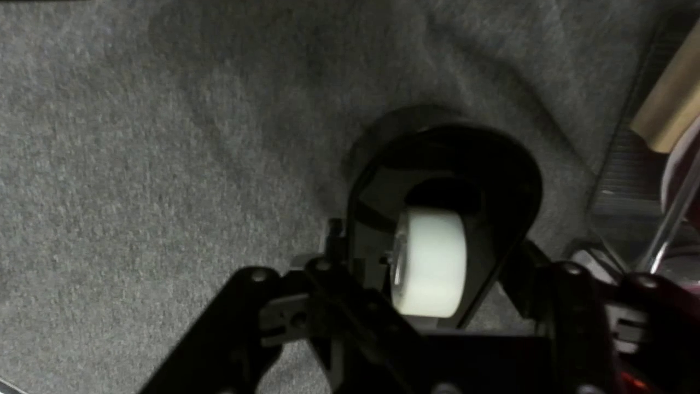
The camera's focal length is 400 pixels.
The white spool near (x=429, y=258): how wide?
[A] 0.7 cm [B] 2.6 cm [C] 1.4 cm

B

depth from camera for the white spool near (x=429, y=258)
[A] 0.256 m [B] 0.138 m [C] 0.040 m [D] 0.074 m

B

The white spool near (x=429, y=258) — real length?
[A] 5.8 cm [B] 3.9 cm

B

